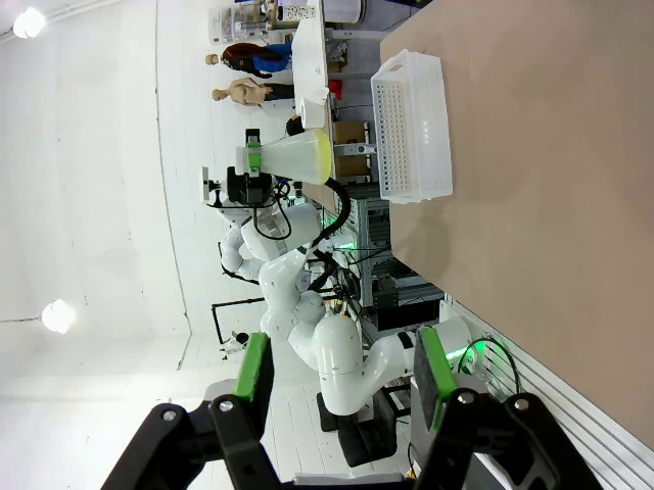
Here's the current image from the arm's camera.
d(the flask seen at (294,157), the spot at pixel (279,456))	295.1 cm
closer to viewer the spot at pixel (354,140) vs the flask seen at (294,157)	the flask seen at (294,157)
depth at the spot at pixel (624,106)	27.2 cm
